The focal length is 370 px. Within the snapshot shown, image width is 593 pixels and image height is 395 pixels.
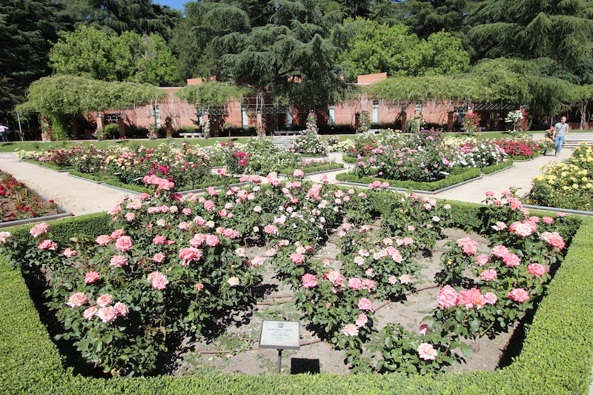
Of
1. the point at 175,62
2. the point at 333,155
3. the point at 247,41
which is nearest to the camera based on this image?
the point at 333,155

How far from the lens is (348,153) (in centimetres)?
1408

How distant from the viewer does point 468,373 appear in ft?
7.30

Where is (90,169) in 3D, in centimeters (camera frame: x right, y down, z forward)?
(-632, -87, 1134)

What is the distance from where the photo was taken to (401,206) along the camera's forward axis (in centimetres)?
557

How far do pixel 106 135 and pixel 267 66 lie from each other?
11.1 meters

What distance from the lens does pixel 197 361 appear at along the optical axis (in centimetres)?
312

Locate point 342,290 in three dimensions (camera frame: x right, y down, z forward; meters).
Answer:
(0.37, 0.75, 2.98)

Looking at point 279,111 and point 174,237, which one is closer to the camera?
point 174,237

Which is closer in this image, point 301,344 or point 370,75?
point 301,344

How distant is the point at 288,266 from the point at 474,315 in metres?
1.66

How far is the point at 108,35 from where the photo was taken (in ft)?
95.6

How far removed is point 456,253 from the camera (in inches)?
153

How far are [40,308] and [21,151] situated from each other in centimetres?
1610

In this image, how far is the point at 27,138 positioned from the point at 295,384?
1255 inches

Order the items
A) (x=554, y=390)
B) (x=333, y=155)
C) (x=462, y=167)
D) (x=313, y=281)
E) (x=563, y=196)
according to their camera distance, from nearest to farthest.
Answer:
1. (x=554, y=390)
2. (x=313, y=281)
3. (x=563, y=196)
4. (x=462, y=167)
5. (x=333, y=155)

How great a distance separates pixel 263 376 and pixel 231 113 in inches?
954

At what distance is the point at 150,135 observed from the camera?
72.1 feet

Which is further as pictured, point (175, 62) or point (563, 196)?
point (175, 62)

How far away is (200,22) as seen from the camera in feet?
86.8

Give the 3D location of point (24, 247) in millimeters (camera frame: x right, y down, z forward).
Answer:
(-2987, 546, 4059)

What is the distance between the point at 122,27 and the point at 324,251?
107 ft

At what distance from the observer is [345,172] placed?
10.3 metres
